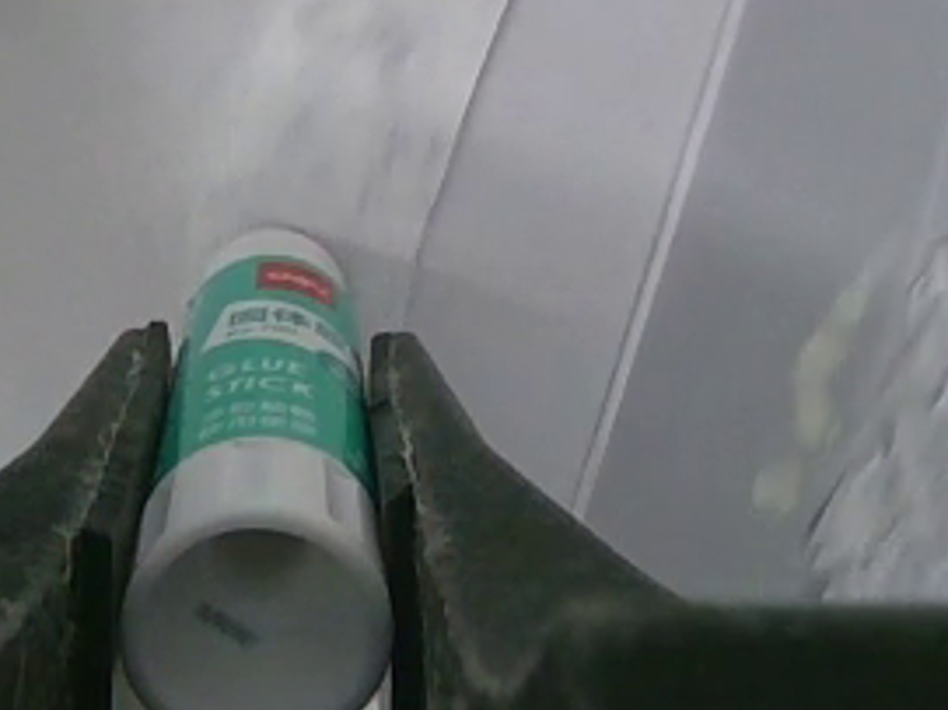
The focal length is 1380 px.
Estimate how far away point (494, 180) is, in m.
0.16
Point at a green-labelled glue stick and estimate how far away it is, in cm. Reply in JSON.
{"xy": [253, 512], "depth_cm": 9.8}
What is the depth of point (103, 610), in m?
0.09
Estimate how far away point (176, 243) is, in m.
0.17
